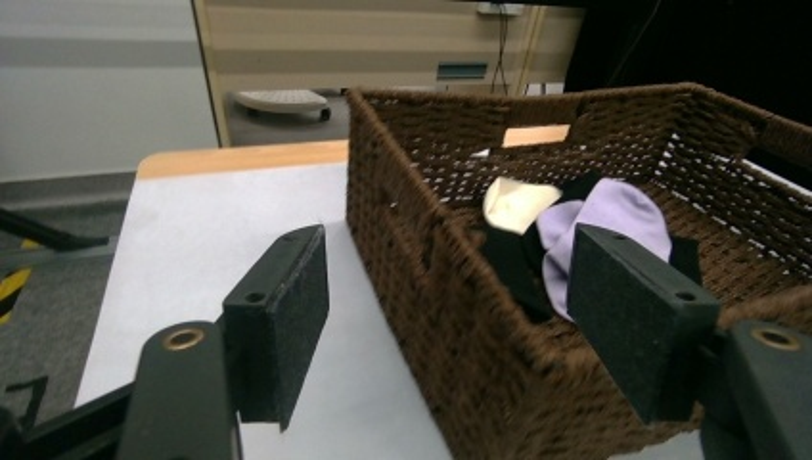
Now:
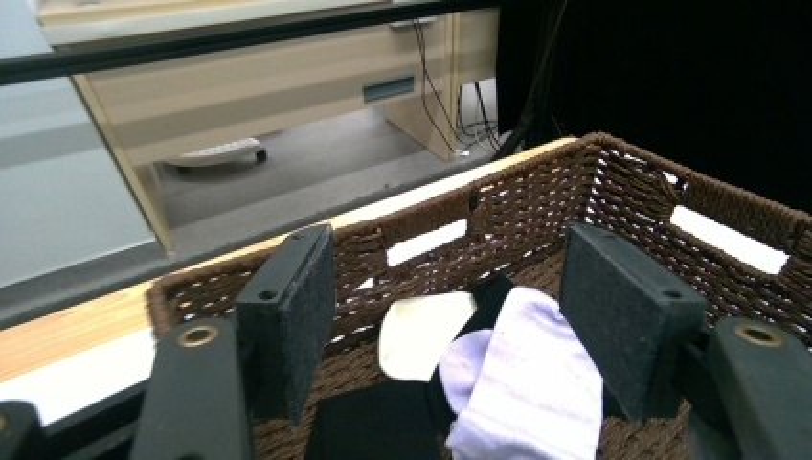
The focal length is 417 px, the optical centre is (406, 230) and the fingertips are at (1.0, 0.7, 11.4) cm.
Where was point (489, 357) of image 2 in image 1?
[579, 218]
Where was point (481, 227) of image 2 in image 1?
[579, 136]
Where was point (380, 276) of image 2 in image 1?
[495, 150]
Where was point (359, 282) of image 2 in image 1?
[478, 149]
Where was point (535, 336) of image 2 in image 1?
[618, 213]
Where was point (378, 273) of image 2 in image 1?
[495, 145]
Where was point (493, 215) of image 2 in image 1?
[590, 129]
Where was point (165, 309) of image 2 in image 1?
[368, 106]
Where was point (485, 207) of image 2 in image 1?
[586, 120]
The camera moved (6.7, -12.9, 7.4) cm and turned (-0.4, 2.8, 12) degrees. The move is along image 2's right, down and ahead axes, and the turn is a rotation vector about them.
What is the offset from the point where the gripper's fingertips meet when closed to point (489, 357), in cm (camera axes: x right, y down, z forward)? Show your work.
Same point in image 1: (579, 218)
Lens distortion: small
Without the rotation = (579, 218) rotated by (0.4, -2.8, -12) degrees = (549, 182)
Shift in y = 182 - 357 = -175 px
Pixels from centre = 182 - 230 = -48 px
Depth = (focal length * move down - pixels from centre * move ahead) / shift = (417 * (-12.9) - (-48) * 7.4) / (-175) = (-5379.3 - (-355.2)) / (-175) = -5024.1 / (-175) = 28.7 cm
Right of the camera = (x - centre x) * depth / focal length = (489 - 406) * 28.7 / 417 = 5.7 cm
Down from the camera = (y - centre y) * depth / focal length = (357 - 230) * 28.7 / 417 = 8.7 cm
Offset = (right, down, depth) - fingertips = (5.7, 8.7, 28.7) - (1.0, 0.7, 11.4) = (4.7, 8.0, 17.3) cm
Between the fingers? no
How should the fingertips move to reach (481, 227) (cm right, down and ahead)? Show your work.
Same point in image 1: (579, 136)
Lens distortion: small
Without the rotation = (579, 136) rotated by (0.4, -2.8, -12) degrees = (533, 103)
Shift in y = 103 - 227 = -124 px
Pixels from centre = 103 - 230 = -127 px
Depth = (focal length * move down - pixels from centre * move ahead) / shift = (417 * (-12.9) - (-127) * 7.4) / (-124) = (-5379.3 - (-939.8)) / (-124) = -4439.5 / (-124) = 35.8 cm
Right of the camera = (x - centre x) * depth / focal length = (481 - 406) * 35.8 / 417 = 6.4 cm
Down from the camera = (y - centre y) * depth / focal length = (227 - 230) * 35.8 / 417 = -0.3 cm
Offset = (right, down, depth) - fingertips = (6.4, -0.3, 35.8) - (1.0, 0.7, 11.4) = (5.4, -1.0, 24.4) cm
Between the fingers? no
